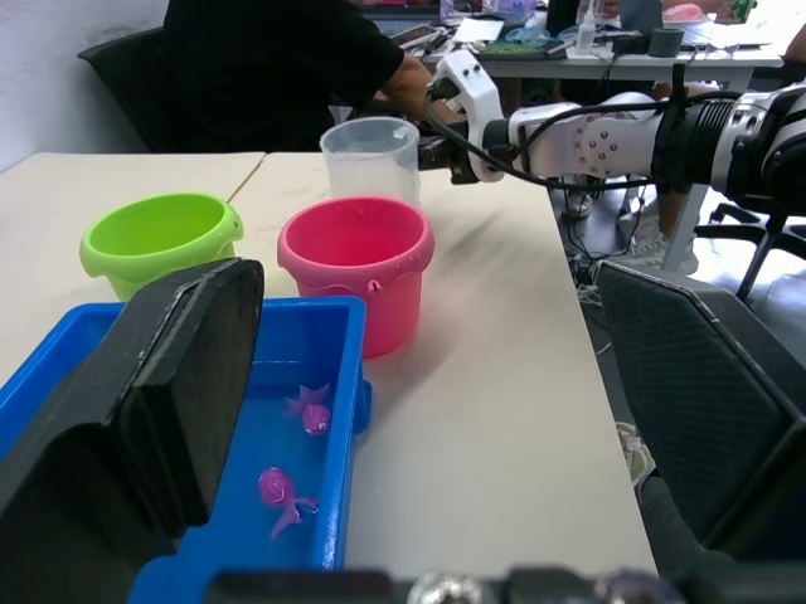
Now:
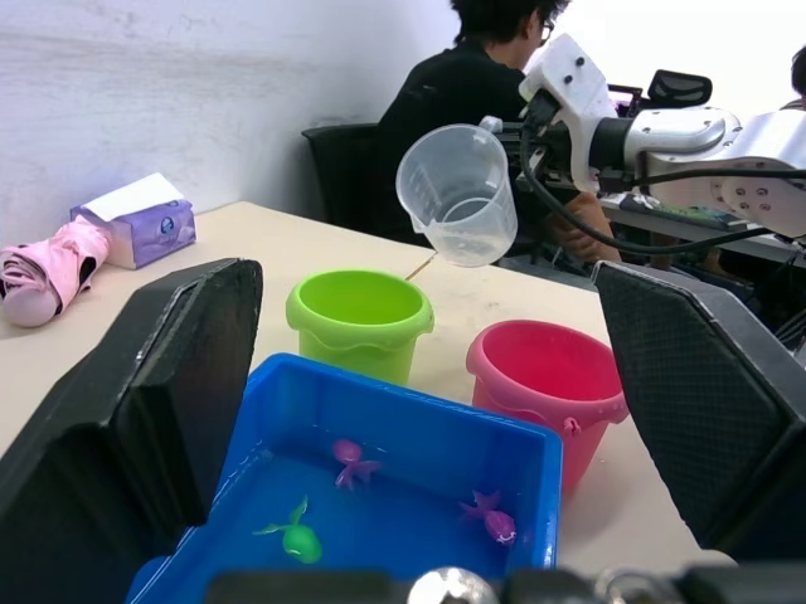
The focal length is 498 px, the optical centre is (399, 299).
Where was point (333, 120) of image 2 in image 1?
[115, 30]
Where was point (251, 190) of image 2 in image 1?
[44, 137]
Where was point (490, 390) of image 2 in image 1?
[298, 278]
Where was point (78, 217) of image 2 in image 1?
out of view
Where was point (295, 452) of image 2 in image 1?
hidden
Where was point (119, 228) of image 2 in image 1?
out of view
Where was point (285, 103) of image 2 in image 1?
[41, 22]
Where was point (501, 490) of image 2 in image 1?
[332, 362]
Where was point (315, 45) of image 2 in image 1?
out of view
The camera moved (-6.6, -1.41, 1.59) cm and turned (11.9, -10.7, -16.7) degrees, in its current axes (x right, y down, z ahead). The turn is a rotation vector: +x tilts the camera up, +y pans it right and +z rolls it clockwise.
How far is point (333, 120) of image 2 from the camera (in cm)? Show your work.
Match in image 1: (115, 30)
Lens distortion: small
With the camera's turn undone = (115, 30) rotated by (-11.9, 10.7, 16.7) degrees = (305, 118)
Disparity in x = 305 − 333 = -28 px
Pixels from centre = 305 − 399 = -94 px
Depth = (focal length × move right − pixels from centre × move ahead) / disparity = (498 × (-6.6) − (-94) × 1.59) / (-28) = (-3286.8 − (-149.46)) / (-28) = -3137.34 / (-28) = 112.0 cm
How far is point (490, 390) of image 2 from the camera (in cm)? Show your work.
Match in image 1: (298, 278)
Lens distortion: small
With the camera's turn undone = (298, 278) rotated by (-11.9, 10.7, 16.7) degrees = (386, 366)
Disparity in x = 386 − 490 = -104 px
Pixels from centre = 386 − 399 = -13 px
Depth = (focal length × move right − pixels from centre × move ahead) / disparity = (498 × (-6.6) − (-13) × 1.59) / (-104) = (-3286.8 − (-20.67)) / (-104) = -3266.13 / (-104) = 31.4 cm
